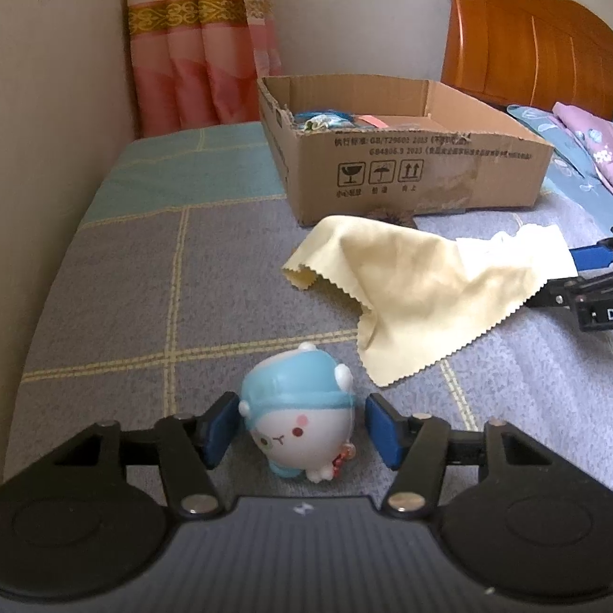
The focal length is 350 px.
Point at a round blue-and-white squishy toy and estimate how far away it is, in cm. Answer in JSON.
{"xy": [297, 399], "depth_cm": 11.7}
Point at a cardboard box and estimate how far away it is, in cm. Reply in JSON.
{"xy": [447, 152], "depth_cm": 22.9}
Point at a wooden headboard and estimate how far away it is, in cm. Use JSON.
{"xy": [501, 71], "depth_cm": 81.8}
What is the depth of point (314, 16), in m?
0.777
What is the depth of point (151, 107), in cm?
54.7
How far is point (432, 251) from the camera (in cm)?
18.9
